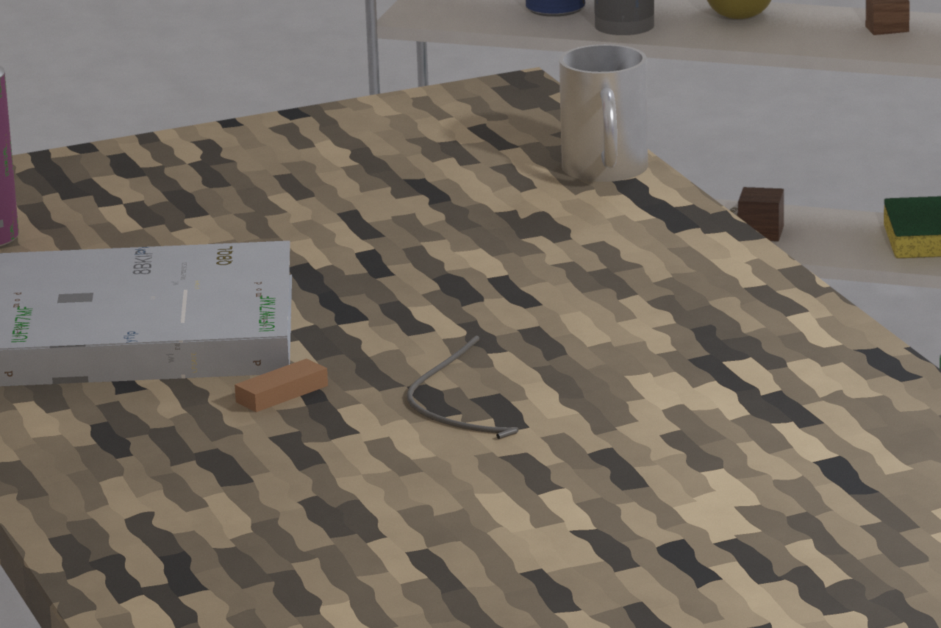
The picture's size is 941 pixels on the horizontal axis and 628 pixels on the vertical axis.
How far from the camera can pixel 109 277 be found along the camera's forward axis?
2550 millimetres

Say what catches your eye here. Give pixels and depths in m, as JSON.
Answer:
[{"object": "block", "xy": [281, 384], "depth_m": 2.409}]

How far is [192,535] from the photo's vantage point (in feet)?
7.345

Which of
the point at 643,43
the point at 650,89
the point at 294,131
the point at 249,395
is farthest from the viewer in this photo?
the point at 650,89

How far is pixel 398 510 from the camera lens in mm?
2261

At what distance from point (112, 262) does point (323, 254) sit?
6.41 inches

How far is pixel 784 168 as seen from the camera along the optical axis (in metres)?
4.946

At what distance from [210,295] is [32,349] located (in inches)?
5.47

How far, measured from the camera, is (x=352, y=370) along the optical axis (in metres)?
2.457

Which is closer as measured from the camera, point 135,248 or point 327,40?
point 135,248

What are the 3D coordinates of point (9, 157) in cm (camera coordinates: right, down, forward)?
(-33.4, -11.4, 266.0)

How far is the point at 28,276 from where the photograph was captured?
2557mm

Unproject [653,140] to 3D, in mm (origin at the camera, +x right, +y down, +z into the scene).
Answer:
(253, -239, 5060)

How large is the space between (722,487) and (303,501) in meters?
0.260

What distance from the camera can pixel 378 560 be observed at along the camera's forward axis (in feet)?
7.218

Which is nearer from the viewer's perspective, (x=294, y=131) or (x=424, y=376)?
(x=424, y=376)

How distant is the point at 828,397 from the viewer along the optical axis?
2394 mm

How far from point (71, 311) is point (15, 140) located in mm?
2678
